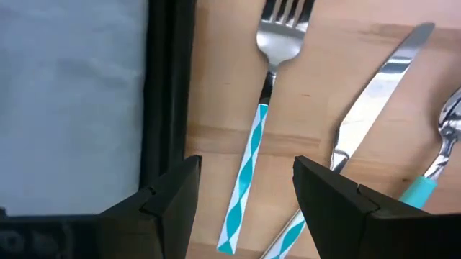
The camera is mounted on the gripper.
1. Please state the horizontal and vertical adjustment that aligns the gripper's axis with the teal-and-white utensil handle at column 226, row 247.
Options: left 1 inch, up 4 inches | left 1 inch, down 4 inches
left 1 inch, down 4 inches
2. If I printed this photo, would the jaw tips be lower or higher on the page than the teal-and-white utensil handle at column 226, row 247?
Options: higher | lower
higher
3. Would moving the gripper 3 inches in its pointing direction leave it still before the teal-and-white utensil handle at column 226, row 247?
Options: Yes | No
No
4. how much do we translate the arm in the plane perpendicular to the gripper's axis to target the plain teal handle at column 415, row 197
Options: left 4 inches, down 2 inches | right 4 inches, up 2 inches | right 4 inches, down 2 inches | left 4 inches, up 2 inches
right 4 inches, down 2 inches
